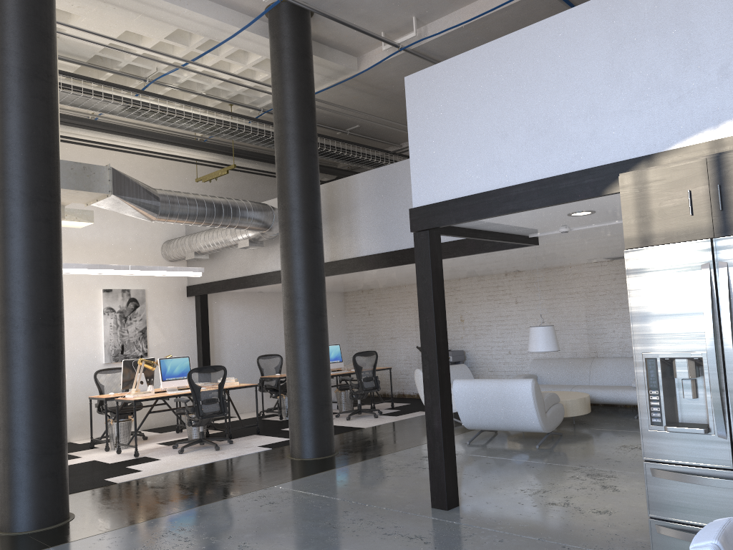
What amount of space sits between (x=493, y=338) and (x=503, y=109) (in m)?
7.33

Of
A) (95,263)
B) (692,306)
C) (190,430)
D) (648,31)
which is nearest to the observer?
(692,306)

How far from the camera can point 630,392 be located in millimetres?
8718

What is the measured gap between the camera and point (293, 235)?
7.44 meters

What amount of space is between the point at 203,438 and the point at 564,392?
499 cm

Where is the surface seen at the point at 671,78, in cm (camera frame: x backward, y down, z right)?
(-382, -124, 183)

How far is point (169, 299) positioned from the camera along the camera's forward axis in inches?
434

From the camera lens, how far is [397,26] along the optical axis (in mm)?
8435

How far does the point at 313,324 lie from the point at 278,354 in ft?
15.5

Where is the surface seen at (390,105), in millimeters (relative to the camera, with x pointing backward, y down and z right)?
(-10753, -3034, 406)

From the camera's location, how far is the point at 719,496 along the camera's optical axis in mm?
3003

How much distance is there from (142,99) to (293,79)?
2.72 metres

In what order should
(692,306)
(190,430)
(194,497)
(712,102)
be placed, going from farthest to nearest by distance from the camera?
(190,430) > (194,497) > (712,102) > (692,306)

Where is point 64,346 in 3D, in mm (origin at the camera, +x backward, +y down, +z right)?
(-5435, 526, -2590)

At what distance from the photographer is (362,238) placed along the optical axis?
8.35 meters

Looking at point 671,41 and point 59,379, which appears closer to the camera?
point 671,41

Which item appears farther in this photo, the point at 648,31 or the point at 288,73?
the point at 288,73

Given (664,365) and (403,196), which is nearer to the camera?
(664,365)

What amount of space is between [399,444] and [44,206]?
4.77 m

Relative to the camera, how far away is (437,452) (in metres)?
4.98

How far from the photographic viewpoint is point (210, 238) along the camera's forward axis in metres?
9.95

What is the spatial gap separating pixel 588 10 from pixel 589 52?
28 centimetres

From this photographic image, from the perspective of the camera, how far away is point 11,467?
5054mm
